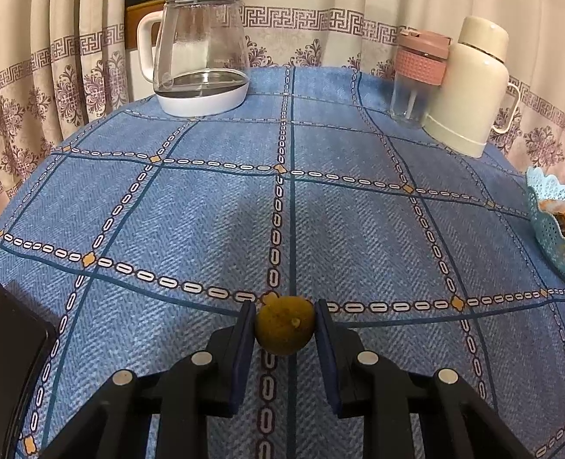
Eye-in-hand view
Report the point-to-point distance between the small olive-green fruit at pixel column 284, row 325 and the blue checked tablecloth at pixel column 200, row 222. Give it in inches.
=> ~4.2 inches.
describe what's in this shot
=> A black gripper is at a small round olive-brown fruit on a patterned cloth-covered table, with a glass kettle, a pink-lidded cup and a cream thermos near the curtains behind.
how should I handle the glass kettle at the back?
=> By its handle, keeping it upright
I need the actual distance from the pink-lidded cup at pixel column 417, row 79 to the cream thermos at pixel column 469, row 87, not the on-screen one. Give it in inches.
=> ~3.5 inches.
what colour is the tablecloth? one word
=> Blue
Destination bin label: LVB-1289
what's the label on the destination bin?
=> It's LVB-1289
